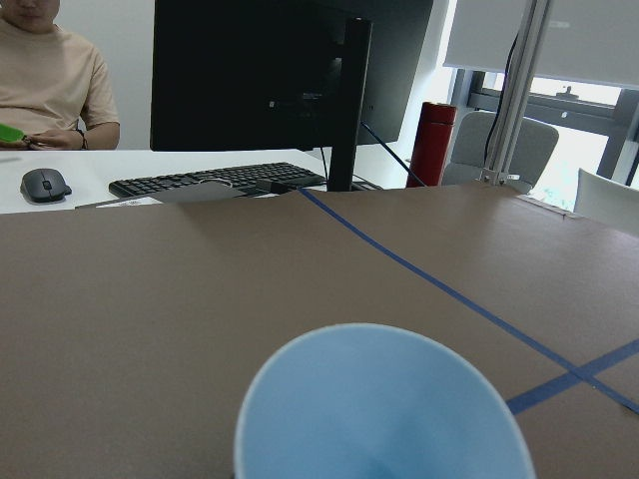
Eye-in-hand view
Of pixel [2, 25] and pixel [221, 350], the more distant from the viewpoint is pixel [2, 25].
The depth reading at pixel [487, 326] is 36.2 centimeters.
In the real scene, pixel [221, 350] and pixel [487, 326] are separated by 20.7 centimeters, point to point.
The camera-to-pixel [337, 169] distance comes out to 74.0 centimeters.
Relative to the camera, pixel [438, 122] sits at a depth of 81.5 centimeters.
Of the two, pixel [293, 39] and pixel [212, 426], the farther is pixel [293, 39].
